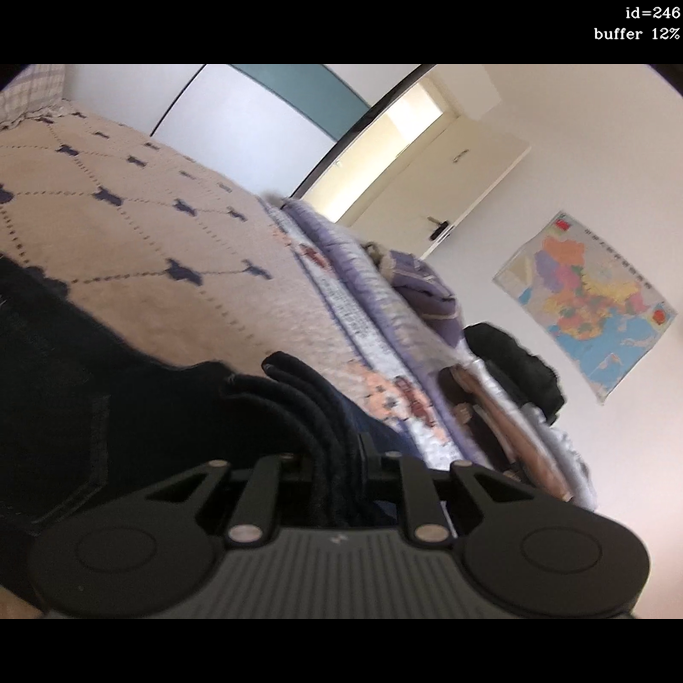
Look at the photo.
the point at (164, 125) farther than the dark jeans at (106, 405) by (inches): 34
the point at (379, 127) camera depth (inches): 82
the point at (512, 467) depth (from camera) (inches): 20
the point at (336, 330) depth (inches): 24
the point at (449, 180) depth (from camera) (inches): 78
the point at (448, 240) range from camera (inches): 80
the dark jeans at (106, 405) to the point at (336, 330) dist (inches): 19
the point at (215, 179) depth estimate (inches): 35
